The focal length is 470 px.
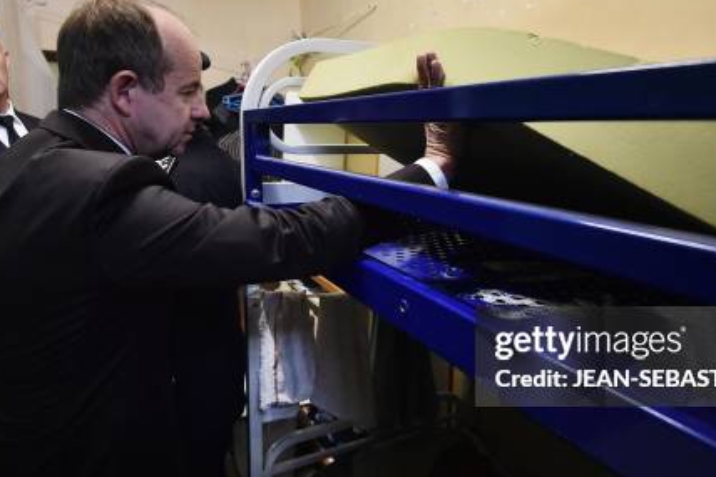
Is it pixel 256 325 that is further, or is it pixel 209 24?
pixel 209 24

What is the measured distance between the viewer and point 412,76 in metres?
0.62

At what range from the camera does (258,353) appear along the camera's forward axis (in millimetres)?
1191

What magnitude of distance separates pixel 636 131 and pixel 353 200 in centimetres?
38

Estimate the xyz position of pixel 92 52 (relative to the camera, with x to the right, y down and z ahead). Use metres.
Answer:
(-0.44, -0.31, 0.83)

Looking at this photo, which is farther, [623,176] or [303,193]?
[303,193]

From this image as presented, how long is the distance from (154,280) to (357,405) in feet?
2.49

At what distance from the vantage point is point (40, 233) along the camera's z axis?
730 millimetres

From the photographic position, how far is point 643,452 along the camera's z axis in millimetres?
314

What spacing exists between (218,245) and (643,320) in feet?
1.62

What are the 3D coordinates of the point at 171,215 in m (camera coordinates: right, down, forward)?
(-0.24, -0.03, 0.64)

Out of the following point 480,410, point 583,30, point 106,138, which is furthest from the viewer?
point 480,410

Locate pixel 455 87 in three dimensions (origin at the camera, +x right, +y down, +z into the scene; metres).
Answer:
(0.09, -0.14, 0.45)

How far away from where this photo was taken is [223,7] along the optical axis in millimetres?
2750

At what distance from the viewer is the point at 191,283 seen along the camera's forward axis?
0.65 meters

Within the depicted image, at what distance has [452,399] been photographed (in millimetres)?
1494

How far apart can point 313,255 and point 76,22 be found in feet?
2.00

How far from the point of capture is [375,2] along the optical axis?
6.28ft

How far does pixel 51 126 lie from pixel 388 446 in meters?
0.95

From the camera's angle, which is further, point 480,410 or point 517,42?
point 480,410

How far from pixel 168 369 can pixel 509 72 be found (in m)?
0.80

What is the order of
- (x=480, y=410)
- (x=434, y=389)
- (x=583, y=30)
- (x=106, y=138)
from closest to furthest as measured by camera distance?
(x=106, y=138), (x=583, y=30), (x=434, y=389), (x=480, y=410)

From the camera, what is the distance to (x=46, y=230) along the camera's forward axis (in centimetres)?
72
